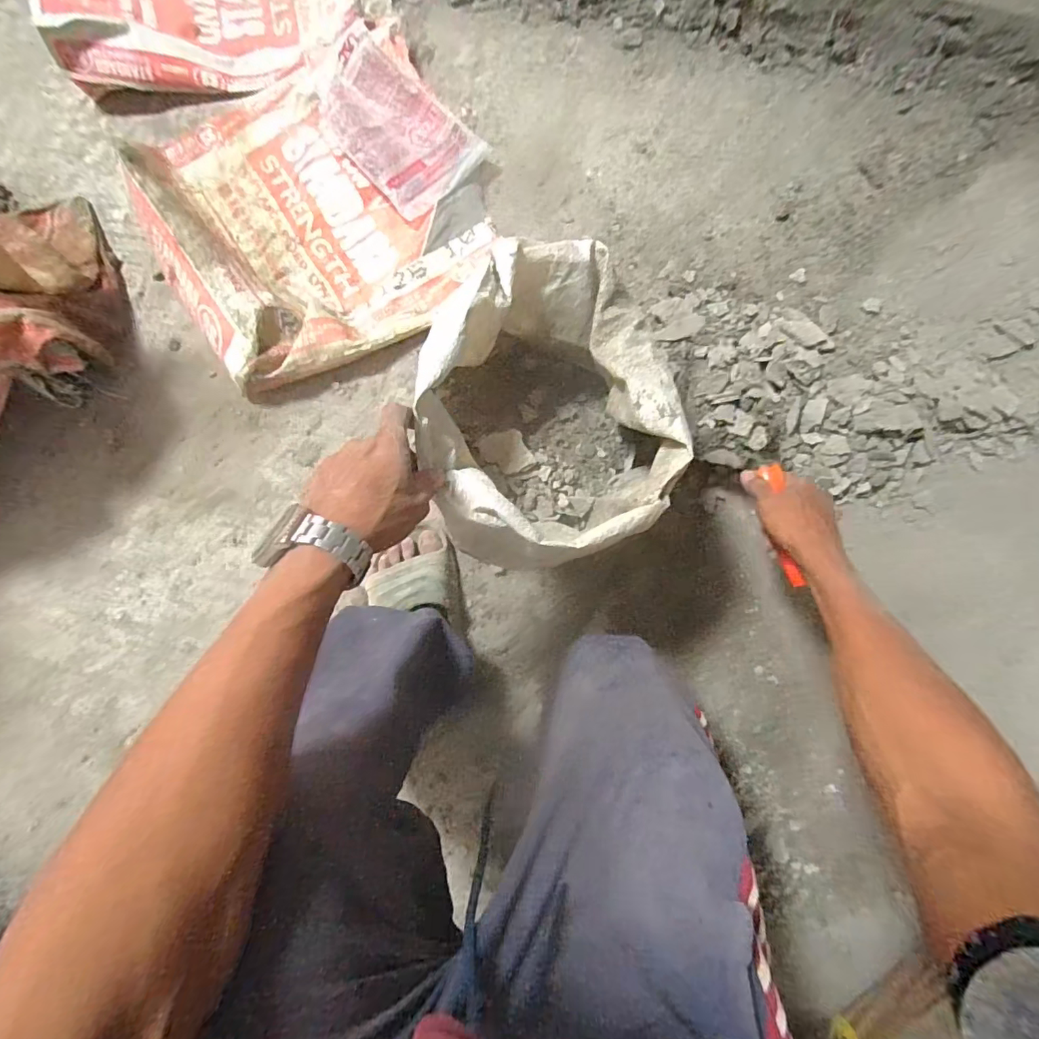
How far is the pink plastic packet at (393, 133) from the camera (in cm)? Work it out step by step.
Edge pixels: (342, 37), (475, 168)
Physical span ≈ 26.9 cm
Apparent span = √((475 - 342)² + (168 - 37)²) = 187 px
Focal length ≈ 500 px
Depth = focal length × physical span / apparent span = 500 × 26.9 / 187 = 71.9 cm
